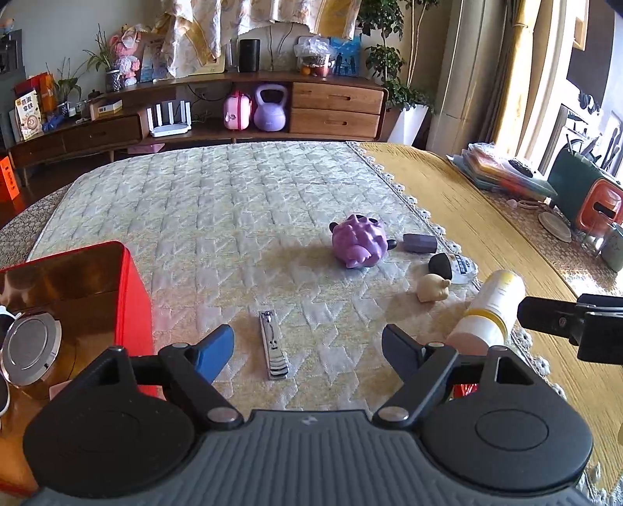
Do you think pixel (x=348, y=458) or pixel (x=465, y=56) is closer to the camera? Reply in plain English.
Should be pixel (x=348, y=458).
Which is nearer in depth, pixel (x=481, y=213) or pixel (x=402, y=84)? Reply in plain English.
Pixel (x=481, y=213) sits closer.
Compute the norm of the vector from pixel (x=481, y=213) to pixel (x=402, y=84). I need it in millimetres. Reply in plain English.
Estimated: 1449 mm.
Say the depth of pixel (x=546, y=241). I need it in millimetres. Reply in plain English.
Close to 370 mm.
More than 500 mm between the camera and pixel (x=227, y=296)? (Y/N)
N.
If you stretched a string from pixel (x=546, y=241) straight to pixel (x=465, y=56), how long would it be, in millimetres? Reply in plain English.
Straight line: 1467 mm.
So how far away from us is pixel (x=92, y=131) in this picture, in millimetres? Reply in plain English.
That's 1213 mm.
